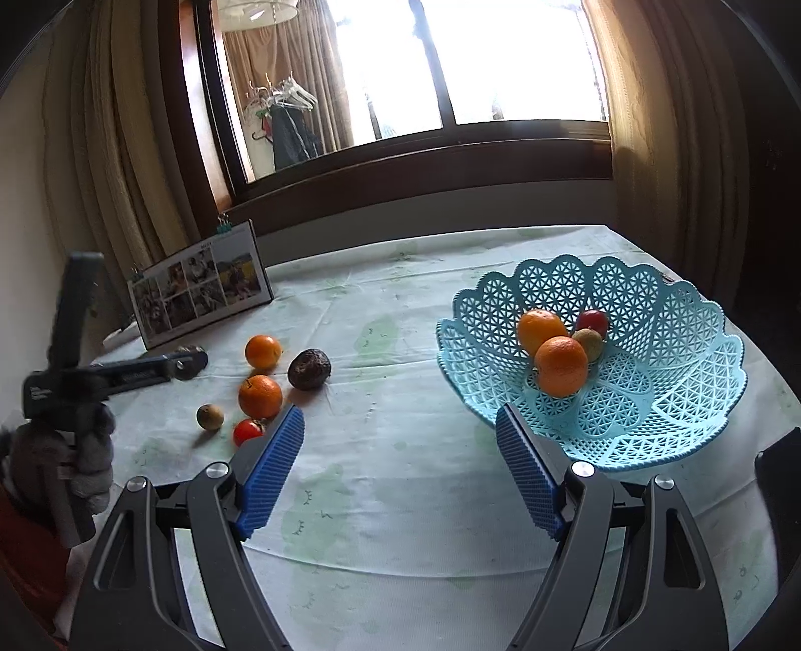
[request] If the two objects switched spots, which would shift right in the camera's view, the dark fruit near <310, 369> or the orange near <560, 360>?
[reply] the dark fruit
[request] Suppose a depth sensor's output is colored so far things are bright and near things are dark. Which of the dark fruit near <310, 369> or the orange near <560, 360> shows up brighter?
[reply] the dark fruit
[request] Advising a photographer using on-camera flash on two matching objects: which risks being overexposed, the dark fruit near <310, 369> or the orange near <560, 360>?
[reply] the orange
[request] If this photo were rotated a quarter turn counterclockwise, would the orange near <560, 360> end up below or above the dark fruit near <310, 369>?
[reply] above
